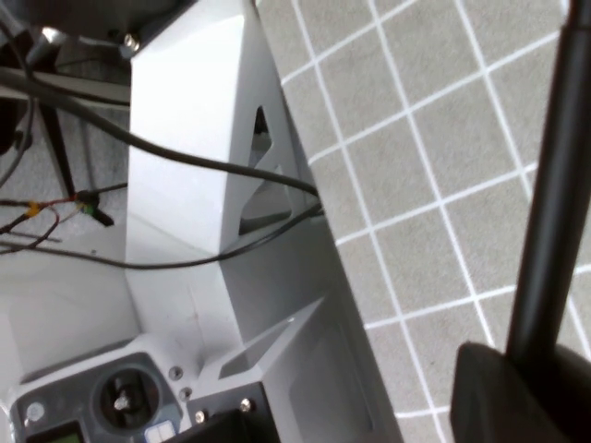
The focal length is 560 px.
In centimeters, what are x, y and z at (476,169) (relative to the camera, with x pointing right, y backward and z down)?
(9.5, -29.3, -3.3)

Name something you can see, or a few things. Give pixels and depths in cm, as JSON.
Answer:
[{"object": "slim black pen barrel", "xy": [554, 211], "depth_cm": 9.8}]

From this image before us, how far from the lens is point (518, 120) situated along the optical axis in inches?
11.14

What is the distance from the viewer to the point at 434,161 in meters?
0.305

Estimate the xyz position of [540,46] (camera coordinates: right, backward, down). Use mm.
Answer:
(122, -280, -93)

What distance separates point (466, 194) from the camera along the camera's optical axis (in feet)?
0.966

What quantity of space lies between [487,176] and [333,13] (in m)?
0.139

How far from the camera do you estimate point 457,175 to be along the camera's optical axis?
0.298 meters

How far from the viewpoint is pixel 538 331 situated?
104 millimetres

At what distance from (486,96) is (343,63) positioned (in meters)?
0.089

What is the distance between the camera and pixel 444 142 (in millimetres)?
303

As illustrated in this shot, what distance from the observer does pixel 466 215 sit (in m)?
0.294

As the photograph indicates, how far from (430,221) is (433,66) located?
85mm

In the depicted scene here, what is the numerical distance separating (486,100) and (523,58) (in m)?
0.026

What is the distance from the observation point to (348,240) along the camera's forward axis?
1.078 feet
